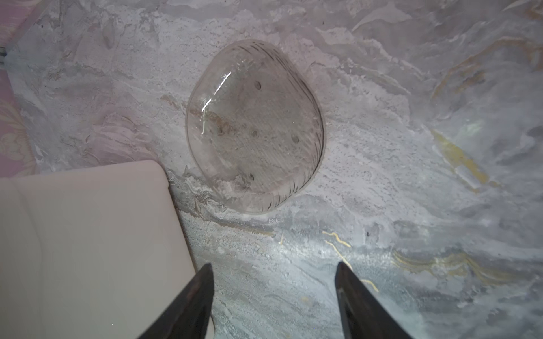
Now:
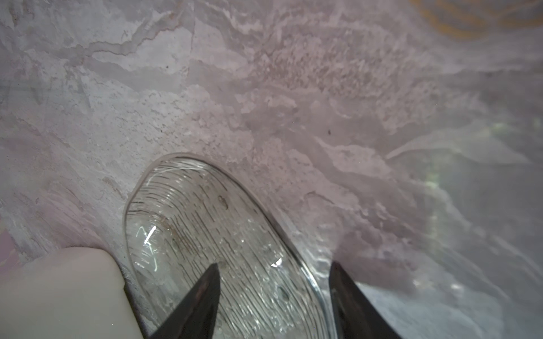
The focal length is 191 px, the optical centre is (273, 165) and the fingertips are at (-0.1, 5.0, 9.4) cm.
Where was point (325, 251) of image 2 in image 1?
[320, 99]
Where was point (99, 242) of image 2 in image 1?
[148, 156]
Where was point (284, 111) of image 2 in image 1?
[298, 15]
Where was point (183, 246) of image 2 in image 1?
[225, 130]
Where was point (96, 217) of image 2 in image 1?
[148, 133]
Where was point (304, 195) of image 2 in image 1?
[309, 65]
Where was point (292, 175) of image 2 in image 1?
[302, 55]
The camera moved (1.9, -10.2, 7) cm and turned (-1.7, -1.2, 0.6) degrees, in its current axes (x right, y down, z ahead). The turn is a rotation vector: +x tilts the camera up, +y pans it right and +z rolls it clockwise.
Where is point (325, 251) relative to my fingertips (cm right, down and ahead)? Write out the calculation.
Same point in image 1: (320, 99)
Lens distortion: small, but non-square pixels can throw off triangulation
Depth ≈ 9.7 cm
Right of the camera ≈ 2.7 cm
Down from the camera ≈ 4.1 cm
From the fingertips = (right, down, depth) - fingertips = (2.7, 4.1, 9.7) - (-0.1, 5.0, 9.4) = (2.8, -0.9, 0.3) cm
If I closed now, would that point be between the fingertips? maybe
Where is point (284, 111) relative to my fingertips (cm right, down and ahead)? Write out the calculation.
Same point in image 1: (298, 15)
Lens distortion: small, but non-square pixels can throw off triangulation
Depth ≈ 9.1 cm
Right of the camera ≈ 0.5 cm
Down from the camera ≈ -2.4 cm
From the fingertips = (right, down, depth) - fingertips = (0.5, -2.4, 9.1) - (-0.1, 5.0, 9.4) = (0.6, -7.4, -0.3) cm
If I closed now, would that point be between the fingertips? no
